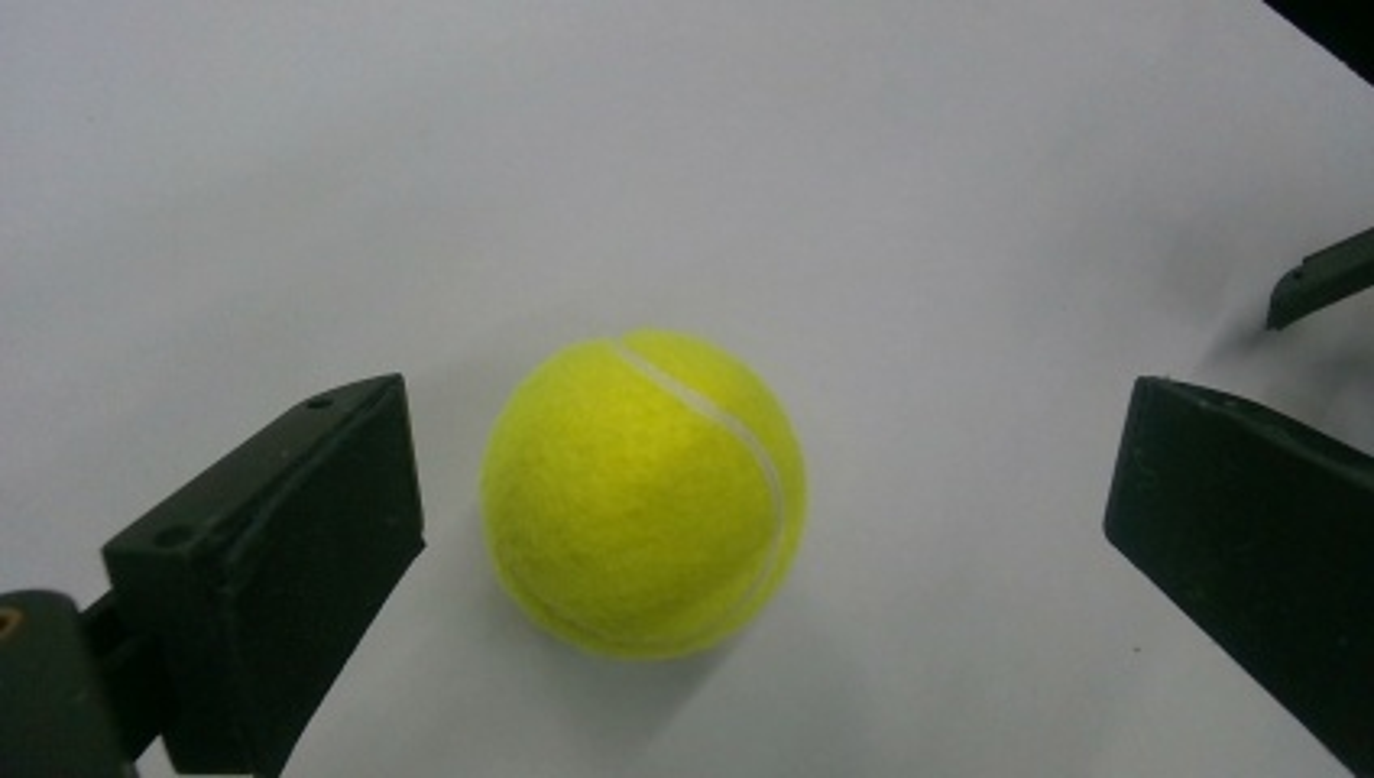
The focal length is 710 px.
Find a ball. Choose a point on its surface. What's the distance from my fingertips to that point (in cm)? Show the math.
Where the fingertips would meet: at (750, 401), depth: about 11.2 cm
Ball: at (646, 491), depth: about 11.8 cm
Ahead = object depth - fingertip depth = 11.8 - 11.2 = 0.6 cm
Right of the fingertips: about -1.7 cm
Down from the fingertips: about 1.5 cm
Straight-line distance = sqrt(ahead^2 + right^2 + down^2) = sqrt(0.6^2 + (-1.7)^2 + 1.5^2) = 2.3 cm
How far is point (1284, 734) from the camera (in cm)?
20.3
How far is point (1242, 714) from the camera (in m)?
0.202
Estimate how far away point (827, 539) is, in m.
0.191
